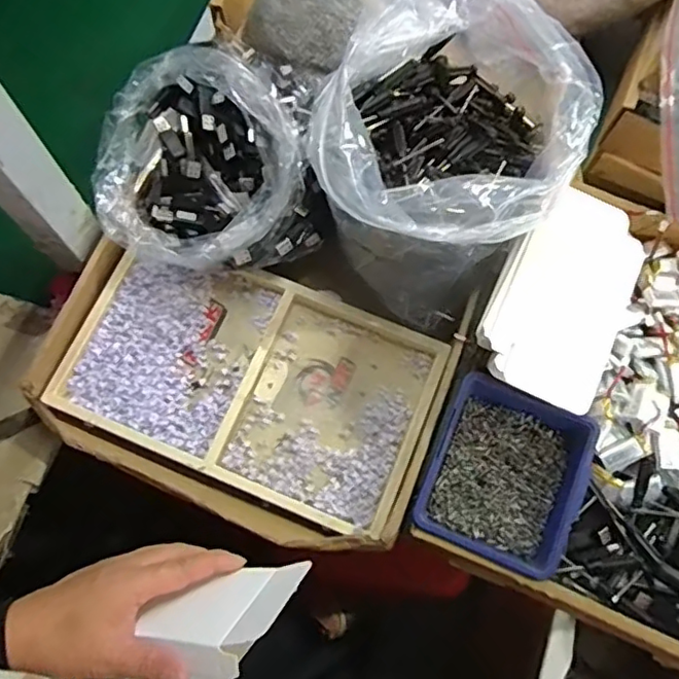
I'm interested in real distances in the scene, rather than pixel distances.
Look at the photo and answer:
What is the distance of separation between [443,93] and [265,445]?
361 mm

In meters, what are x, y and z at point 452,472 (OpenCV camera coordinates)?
(0.098, 0.115, 0.535)

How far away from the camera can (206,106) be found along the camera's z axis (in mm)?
603

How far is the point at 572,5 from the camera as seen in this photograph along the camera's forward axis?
0.616 meters

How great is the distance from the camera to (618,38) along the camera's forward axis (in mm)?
654

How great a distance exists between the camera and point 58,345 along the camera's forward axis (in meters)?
0.552

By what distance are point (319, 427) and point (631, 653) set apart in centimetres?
92.1

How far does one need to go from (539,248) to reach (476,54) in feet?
1.005

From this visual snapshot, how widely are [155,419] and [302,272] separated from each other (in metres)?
0.204

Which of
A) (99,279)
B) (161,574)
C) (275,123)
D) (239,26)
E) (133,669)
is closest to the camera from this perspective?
(133,669)

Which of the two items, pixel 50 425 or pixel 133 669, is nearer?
pixel 133 669

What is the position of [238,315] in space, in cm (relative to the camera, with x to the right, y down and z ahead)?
(-10.0, -2.4, 60.8)

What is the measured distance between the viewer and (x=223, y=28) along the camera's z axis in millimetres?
685

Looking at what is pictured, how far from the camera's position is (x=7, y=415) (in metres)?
0.580

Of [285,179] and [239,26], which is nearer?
[285,179]

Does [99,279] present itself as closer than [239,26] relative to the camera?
Yes

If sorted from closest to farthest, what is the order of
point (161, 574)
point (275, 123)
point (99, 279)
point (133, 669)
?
point (133, 669) < point (161, 574) < point (275, 123) < point (99, 279)

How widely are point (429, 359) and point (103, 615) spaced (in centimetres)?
35.2

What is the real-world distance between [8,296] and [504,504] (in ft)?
1.686

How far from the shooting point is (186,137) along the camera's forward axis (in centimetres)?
60.6

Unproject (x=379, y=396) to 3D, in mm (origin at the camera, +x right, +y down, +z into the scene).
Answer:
(38, 54, 586)

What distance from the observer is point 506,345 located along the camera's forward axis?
48.2 centimetres

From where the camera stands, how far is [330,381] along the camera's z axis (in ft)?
1.946
